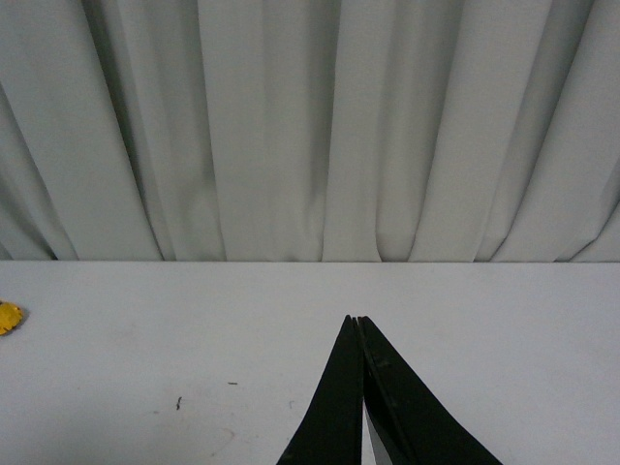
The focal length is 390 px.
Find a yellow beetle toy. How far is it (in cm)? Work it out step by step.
Pixel: (8, 316)
Opposite edges: (12, 303), (12, 330)
Apparent size = 330 - 303 = 27 px
Physical size ≈ 3.3 cm
Distance = focal length · physical size / apparent size = 390 · 3.3 / 27 = 47.7 cm
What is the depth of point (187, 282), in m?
0.549
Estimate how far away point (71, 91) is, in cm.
42.3
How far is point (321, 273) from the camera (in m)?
0.567
